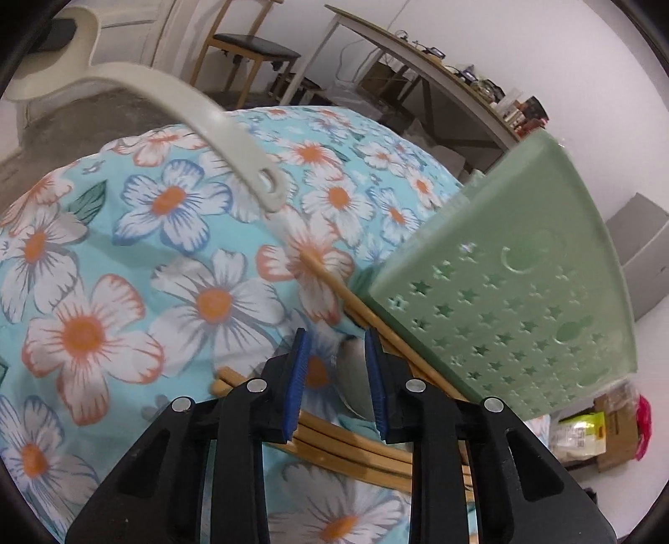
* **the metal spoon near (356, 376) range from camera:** 0.11 m
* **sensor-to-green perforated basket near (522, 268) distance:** 0.09 m
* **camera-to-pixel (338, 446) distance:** 0.09 m
